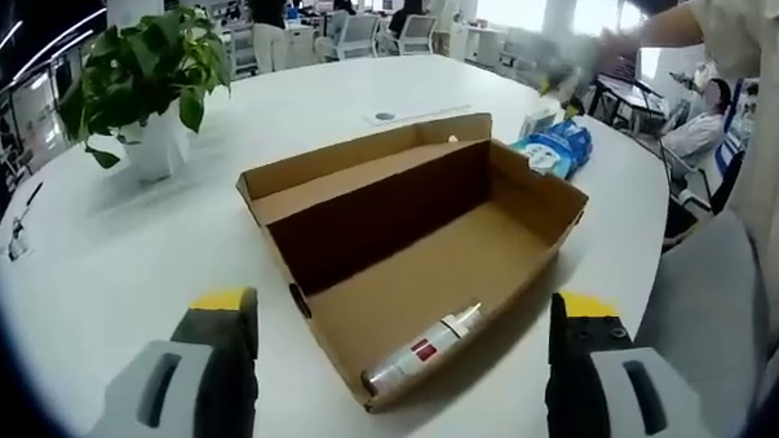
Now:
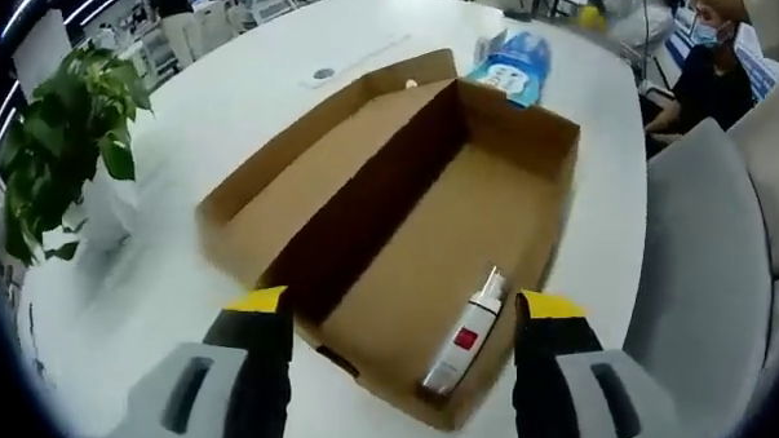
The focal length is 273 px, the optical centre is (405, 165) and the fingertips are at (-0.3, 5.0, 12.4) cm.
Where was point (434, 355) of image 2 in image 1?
[389, 355]
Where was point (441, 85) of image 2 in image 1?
[474, 141]
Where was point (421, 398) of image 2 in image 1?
[366, 388]
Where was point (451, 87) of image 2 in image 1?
[483, 145]
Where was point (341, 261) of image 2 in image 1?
[343, 254]
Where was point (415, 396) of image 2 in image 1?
[362, 384]
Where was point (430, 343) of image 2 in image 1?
[393, 348]
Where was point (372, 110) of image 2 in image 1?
[414, 151]
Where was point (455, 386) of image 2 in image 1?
[395, 387]
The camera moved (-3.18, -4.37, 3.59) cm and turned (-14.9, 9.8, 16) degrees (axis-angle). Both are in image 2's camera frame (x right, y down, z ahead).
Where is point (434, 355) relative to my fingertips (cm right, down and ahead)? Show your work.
Match in image 1: (389, 355)
Lens distortion: significant, but it mostly cancels in the depth
With the camera's turn undone = (389, 355) rotated by (14.9, -9.8, -16) degrees = (385, 269)
Parallax in y = 269 - 355 = -86 px
Pixels from centre = 269 - 165 = 104 px
Depth = (focal length * move down - pixels from centre * move ahead) / parallax = (273 * (-4.37) - 104 * 3.59) / (-86) = (-1193.01 - 373.36) / (-86) = -1566.37 / (-86) = 18.2 cm
Right of the camera ≈ 2.4 cm
Down from the camera ≈ 15.4 cm
Offset = (right, down, depth) - fingertips = (2.4, 15.4, 18.2) - (-0.3, 5.0, 12.4) = (2.7, 10.4, 5.8) cm
Is that point where the fingertips would close? no
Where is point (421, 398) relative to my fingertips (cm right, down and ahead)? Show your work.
Match in image 1: (366, 388)
Lens distortion: too large to triangulate
Estimated depth ≈ 14.8 cm
Right of the camera ≈ 1.2 cm
Down from the camera ≈ 17.3 cm
Offset = (right, down, depth) - fingertips = (1.2, 17.3, 14.8) - (-0.3, 5.0, 12.4) = (1.5, 12.3, 2.4) cm
Is that point where the fingertips would close? no
